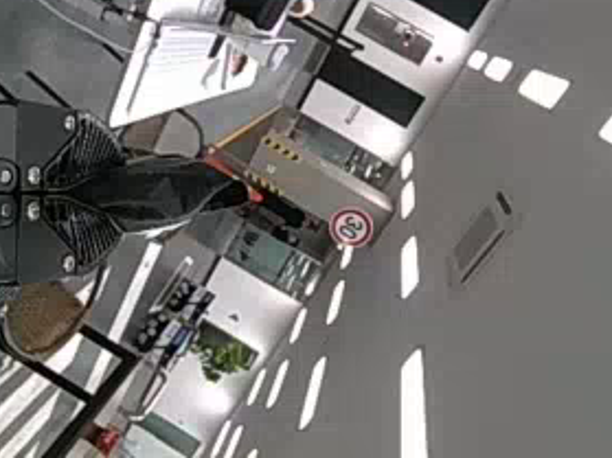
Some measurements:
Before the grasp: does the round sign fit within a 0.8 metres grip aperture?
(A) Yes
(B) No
(A)
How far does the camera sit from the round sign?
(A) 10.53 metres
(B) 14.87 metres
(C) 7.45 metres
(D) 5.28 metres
(D)
